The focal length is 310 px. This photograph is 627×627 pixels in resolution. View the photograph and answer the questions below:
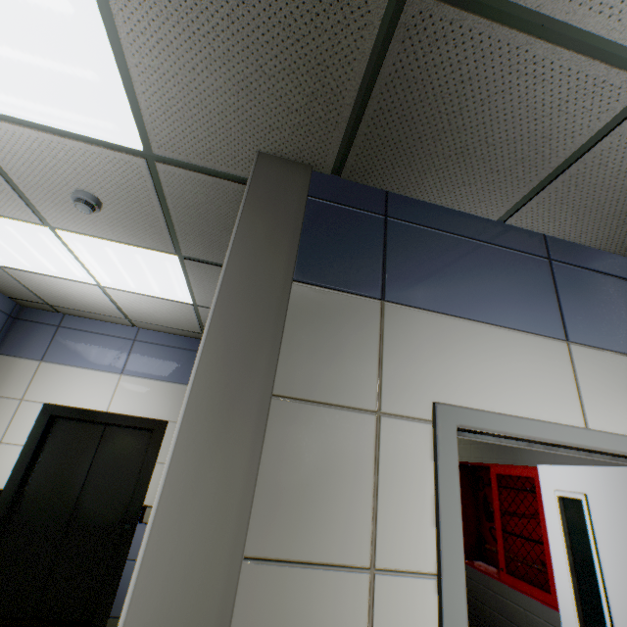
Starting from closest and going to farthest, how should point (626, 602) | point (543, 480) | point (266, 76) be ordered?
point (266, 76) < point (626, 602) < point (543, 480)

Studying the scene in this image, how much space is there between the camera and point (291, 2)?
106 cm

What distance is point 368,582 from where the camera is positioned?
1.02 m

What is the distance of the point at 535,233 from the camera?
6.09ft

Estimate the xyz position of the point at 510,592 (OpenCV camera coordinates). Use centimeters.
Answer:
(203, 287, 322)

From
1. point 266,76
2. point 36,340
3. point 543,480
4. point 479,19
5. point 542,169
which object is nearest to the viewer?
point 479,19

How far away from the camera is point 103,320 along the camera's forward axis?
4449 millimetres

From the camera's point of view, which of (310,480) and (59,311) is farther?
(59,311)

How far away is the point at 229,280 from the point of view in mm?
1289

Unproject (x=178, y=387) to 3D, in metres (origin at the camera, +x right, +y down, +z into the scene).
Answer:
(-1.87, 1.03, 4.36)

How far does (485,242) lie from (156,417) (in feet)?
14.0

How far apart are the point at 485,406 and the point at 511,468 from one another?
2.49m

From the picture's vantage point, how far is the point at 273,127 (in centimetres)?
147

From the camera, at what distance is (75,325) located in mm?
4379

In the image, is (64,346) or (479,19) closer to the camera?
(479,19)

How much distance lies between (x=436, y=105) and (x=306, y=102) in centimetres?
54

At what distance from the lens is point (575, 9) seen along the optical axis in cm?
99

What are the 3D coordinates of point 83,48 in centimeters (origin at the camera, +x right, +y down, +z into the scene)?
(-93, -107, 127)

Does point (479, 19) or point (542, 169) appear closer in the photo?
point (479, 19)

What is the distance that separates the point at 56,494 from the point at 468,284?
195 inches

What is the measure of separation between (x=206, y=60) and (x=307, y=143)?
0.52 meters

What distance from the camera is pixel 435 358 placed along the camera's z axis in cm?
139

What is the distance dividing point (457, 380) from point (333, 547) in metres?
0.81
